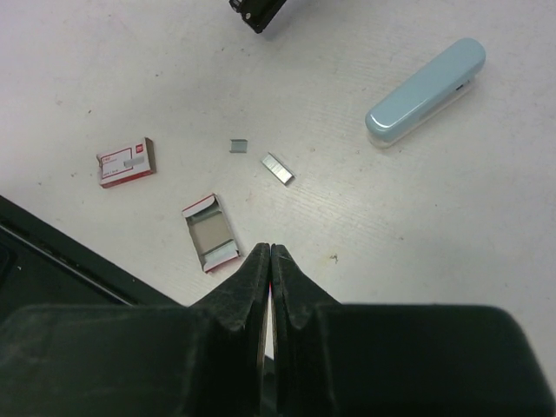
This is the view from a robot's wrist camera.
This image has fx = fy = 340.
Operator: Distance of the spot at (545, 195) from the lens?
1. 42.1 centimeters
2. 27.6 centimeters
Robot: 2.
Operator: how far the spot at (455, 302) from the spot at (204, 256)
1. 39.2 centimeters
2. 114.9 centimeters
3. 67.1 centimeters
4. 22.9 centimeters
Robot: 4.
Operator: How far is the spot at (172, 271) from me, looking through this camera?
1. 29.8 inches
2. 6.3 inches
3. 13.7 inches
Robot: 3.
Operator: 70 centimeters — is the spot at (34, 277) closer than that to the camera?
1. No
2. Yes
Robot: 2.
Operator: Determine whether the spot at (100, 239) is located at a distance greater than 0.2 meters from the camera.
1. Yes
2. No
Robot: 1.
